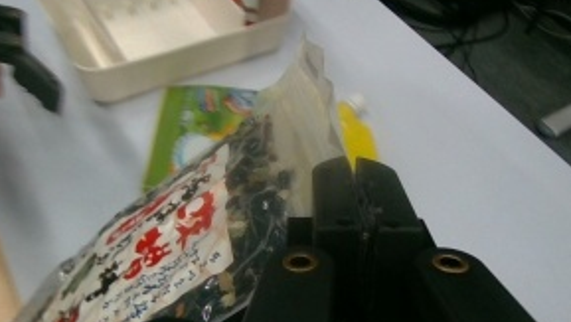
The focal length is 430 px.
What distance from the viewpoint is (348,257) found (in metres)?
0.078

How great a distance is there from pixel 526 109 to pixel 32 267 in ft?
5.036

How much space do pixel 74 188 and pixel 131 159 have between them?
5.1 centimetres

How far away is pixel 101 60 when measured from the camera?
0.442 metres

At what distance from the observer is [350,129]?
1.376 ft

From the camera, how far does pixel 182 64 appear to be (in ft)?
1.399

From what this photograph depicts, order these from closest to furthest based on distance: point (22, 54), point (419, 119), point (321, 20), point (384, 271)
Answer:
point (384, 271) < point (22, 54) < point (419, 119) < point (321, 20)

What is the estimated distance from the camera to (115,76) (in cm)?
38.8

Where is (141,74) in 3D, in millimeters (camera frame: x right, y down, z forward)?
(-132, -80, 405)

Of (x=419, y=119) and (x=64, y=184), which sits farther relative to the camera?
(x=419, y=119)

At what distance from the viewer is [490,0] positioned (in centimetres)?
167.1

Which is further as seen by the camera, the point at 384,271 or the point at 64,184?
the point at 64,184

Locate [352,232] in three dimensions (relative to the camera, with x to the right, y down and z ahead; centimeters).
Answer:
(1.2, 1.3, 7.7)

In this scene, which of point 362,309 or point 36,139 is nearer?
point 362,309

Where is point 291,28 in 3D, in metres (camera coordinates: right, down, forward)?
(0.008, -0.160, 0.526)

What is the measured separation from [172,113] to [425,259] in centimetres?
35.3

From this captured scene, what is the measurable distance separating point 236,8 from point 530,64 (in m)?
1.546

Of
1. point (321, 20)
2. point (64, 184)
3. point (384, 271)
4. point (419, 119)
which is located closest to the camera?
point (384, 271)

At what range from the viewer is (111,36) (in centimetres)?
47.2

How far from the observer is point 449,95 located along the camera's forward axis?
1.591ft

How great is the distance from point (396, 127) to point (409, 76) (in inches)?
3.47

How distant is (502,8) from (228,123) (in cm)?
178.3

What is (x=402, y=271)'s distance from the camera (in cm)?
7.6
